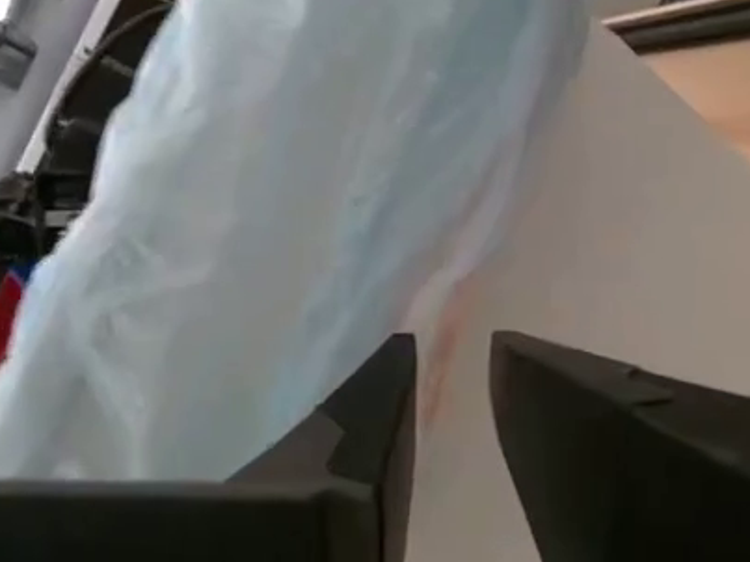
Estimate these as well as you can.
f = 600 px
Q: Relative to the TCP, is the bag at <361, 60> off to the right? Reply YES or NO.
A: NO
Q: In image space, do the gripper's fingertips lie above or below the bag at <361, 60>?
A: below
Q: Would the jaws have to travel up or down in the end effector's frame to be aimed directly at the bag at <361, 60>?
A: up
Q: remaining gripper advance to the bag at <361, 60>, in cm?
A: 3.7 cm
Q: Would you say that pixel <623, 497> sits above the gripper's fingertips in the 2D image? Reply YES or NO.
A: NO
